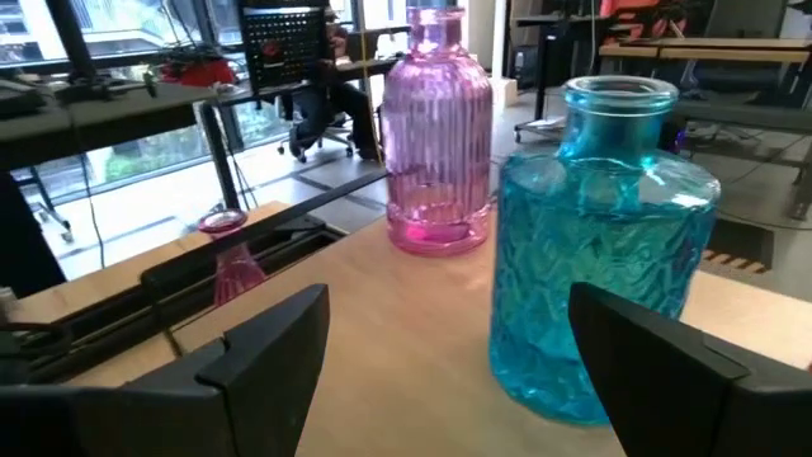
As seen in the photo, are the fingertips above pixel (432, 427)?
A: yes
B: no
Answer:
A
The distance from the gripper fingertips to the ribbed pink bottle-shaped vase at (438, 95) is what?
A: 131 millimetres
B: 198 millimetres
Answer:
A
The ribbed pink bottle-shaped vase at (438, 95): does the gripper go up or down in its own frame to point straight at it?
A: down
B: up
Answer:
B
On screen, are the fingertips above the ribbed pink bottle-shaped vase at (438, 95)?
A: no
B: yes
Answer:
A
